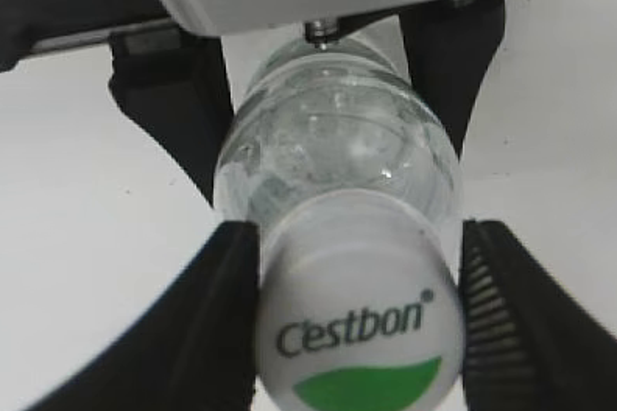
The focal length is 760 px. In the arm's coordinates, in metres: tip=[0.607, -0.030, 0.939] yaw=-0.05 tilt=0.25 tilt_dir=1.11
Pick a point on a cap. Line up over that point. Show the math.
Cap: at (354, 337)
Where the gripper would land: (363, 279)
Offset right in the image ≈ -0.003 m
Offset up in the image ≈ 0.001 m
Image right, in the arm's axes = (cos(yaw), sin(yaw)) = (cos(-0.05), sin(-0.05)) = (0.999, -0.050)
Image up, in the arm's axes = (-sin(yaw), cos(yaw)) = (0.050, 0.999)
Move = offset right × image right + offset up × image up = -0.003 × (0.999, -0.050) + 0.001 × (0.050, 0.999) = (-0.003, 0.001) m
Target = tip + move = (0.607, -0.030) + (-0.003, 0.001) = (0.604, -0.029) m
Length of the move = √((-0.003)² + 0.001²) = 0.003 m
Already lined up (within 0.02 m)? 0.003 < 0.02, so yes
